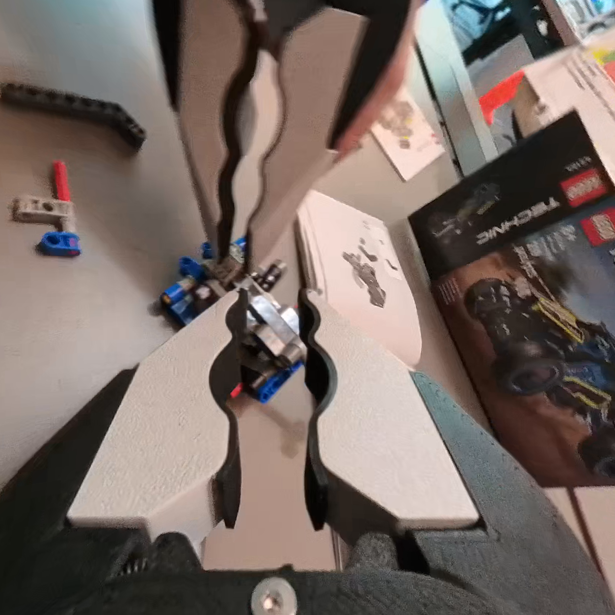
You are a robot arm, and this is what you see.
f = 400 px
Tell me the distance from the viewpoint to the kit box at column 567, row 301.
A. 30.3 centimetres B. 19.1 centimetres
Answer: A
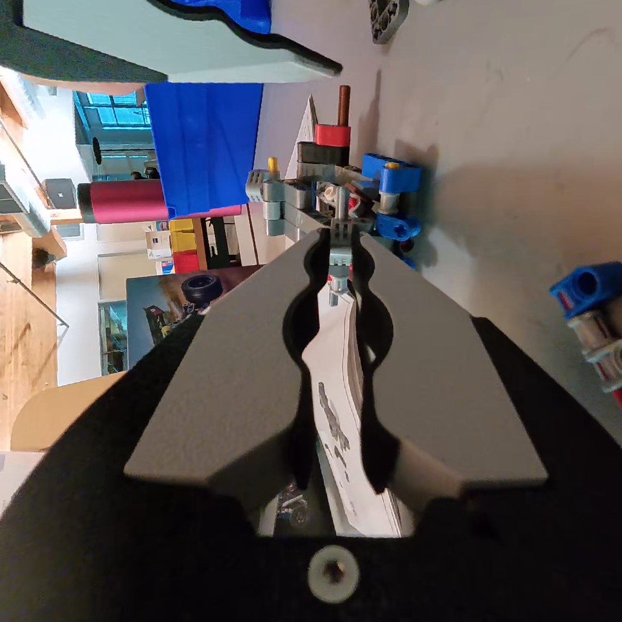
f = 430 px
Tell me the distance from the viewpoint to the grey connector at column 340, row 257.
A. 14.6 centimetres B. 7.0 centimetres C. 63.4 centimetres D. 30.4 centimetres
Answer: A
